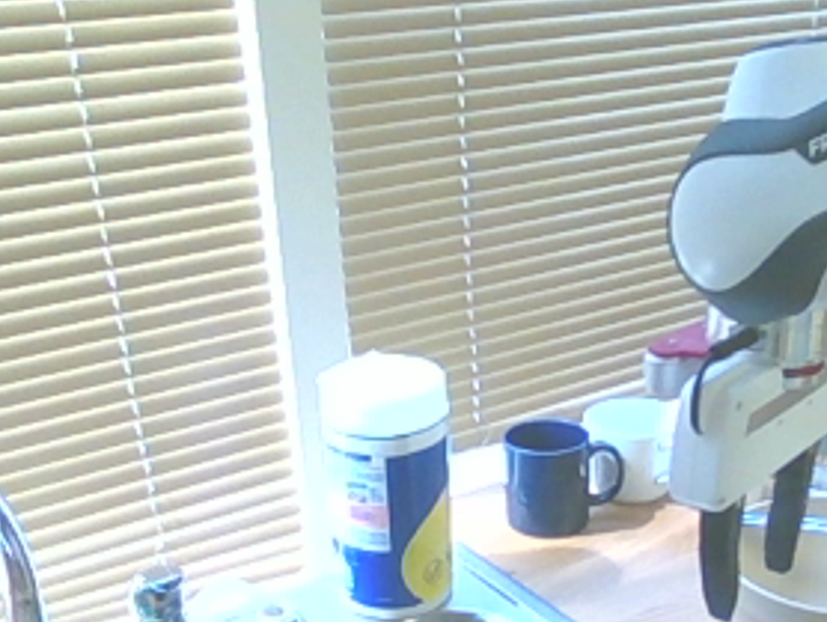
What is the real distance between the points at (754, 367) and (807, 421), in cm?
9.2
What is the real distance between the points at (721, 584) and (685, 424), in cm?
12.9
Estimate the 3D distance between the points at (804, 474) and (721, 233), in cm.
28.8
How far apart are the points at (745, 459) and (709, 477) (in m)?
0.035
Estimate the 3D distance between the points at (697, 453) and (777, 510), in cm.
16.5
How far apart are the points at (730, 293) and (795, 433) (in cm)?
20.8
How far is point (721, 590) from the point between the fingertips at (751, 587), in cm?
5.5
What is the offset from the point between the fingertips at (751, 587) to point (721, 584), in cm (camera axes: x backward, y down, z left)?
4.7, -0.8, 3.2
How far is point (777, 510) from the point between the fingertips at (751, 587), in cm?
5.8
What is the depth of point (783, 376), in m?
0.702
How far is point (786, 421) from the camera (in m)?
0.726
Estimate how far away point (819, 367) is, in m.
0.711
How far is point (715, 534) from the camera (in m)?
0.727
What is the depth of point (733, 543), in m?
0.723
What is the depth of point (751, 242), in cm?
54.3
